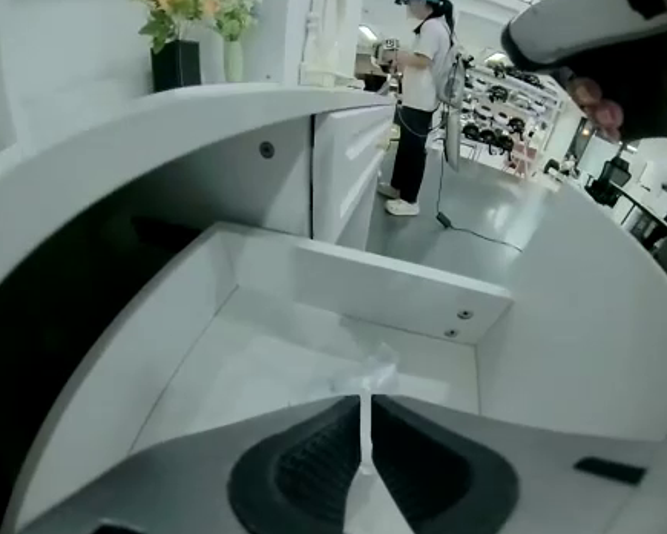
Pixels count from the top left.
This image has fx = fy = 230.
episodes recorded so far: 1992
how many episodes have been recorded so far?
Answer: 1992 episodes have been recorded so far.
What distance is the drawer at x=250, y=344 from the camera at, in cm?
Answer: 22.7 centimetres from the camera.
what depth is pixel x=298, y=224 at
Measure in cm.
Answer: About 23.3 centimetres from the camera.
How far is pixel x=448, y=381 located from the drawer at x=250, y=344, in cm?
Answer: Estimated: 20.8 centimetres.
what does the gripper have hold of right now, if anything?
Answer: it's pinching a thin, whitish, see-through piece of something that looks like plastic.
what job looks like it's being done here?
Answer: putting something in or taking it out of a drawer
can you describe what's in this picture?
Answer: a wrist camera view looks down past a black-tipped gripper into an open white drawer, with flowers on top of the furniture and a person standing in a bright room behind it.
